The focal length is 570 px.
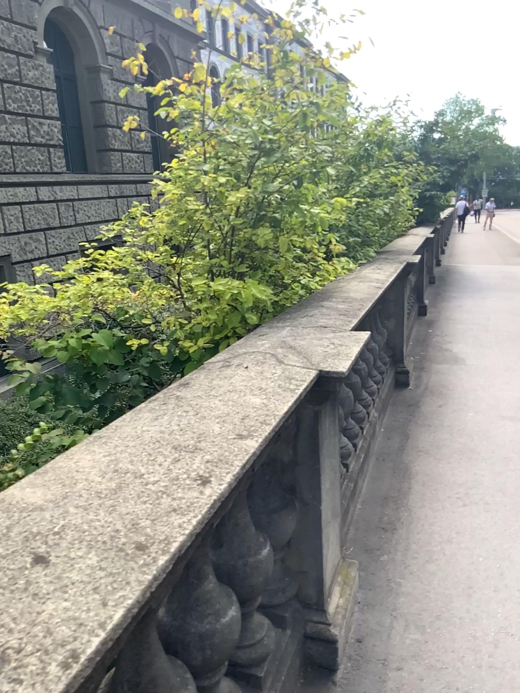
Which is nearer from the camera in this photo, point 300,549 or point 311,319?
point 300,549

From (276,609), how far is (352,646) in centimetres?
44

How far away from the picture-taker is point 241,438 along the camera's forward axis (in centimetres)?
110

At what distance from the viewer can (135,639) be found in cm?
102

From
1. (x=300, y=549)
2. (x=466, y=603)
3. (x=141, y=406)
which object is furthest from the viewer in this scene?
(x=466, y=603)

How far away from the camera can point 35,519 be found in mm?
784

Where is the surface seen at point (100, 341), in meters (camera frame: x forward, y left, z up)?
(2.78, 0.77, -0.01)

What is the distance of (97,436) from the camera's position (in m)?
1.11

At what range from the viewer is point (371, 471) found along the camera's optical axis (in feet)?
10.7

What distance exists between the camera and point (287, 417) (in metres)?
1.75

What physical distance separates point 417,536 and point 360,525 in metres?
0.27

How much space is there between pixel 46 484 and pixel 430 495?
247 centimetres

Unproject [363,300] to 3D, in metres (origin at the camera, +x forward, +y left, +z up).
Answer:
(2.61, -0.48, 0.18)

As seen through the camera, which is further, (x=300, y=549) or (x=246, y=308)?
(x=246, y=308)

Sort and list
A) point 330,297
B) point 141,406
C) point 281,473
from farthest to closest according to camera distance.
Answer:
point 330,297
point 281,473
point 141,406

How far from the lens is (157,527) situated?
2.60 ft

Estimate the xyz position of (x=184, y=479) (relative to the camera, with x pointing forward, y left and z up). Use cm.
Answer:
(93, 12, -23)

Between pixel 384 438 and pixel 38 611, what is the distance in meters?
3.29

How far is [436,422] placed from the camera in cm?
396

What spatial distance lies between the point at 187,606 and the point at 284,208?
1814mm

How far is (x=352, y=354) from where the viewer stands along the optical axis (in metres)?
1.77

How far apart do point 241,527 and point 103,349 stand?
5.06 feet
